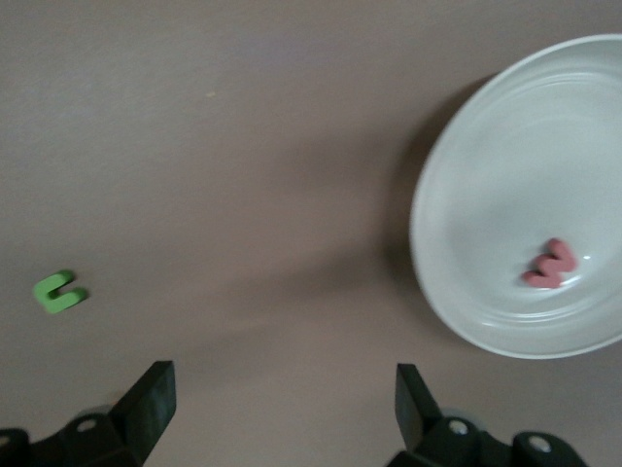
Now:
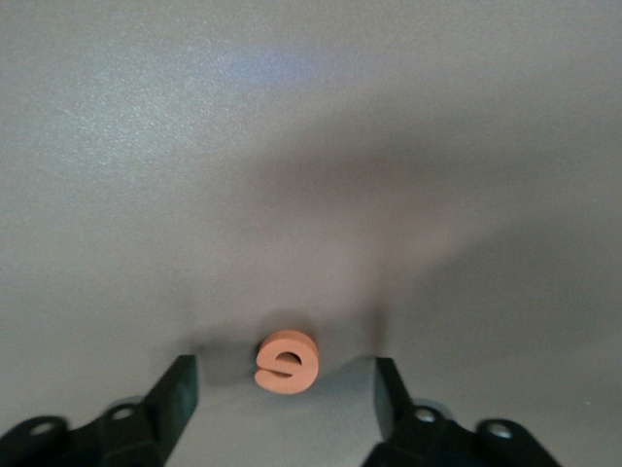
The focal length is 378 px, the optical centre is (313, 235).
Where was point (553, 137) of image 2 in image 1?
[255, 319]
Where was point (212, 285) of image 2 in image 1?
[76, 378]
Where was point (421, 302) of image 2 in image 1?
[193, 392]
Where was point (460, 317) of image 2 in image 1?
[215, 401]
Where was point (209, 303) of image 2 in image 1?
[75, 387]
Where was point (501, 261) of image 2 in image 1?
[235, 375]
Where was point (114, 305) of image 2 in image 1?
[18, 387]
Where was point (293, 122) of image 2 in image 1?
[118, 304]
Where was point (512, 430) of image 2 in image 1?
on the gripper
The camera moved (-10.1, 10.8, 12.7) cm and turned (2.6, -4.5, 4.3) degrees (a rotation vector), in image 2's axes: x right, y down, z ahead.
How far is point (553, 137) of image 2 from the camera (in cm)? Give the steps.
Same point in image 1: (255, 319)
Lens distortion: small
Corrected for the turn = (255, 319) rotated by (-2.6, 4.5, -4.3) degrees = (292, 339)
Disparity in x = 292 - 553 = -261 px
Pixels from centre = 292 - 313 = -21 px
Depth = (focal length * move right - pixels from centre * move ahead) / disparity = (378 * (-10.1) - (-21) * 12.7) / (-261) = (-3817.8 - (-266.7)) / (-261) = -3551.1 / (-261) = 13.6 cm
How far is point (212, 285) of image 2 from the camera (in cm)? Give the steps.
Same point in image 1: (76, 378)
Lens distortion: small
Corrected for the turn = (76, 378) rotated by (-2.6, 4.5, -4.3) degrees = (123, 407)
Disparity in y = 407 - 285 = 122 px
Pixels from centre = 407 - 235 = 172 px
Depth = (focal length * move down - pixels from centre * move ahead) / disparity = (378 * 10.8 - 172 * 12.7) / 122 = (4082.4 - 2184.4) / 122 = 1898 / 122 = 15.6 cm
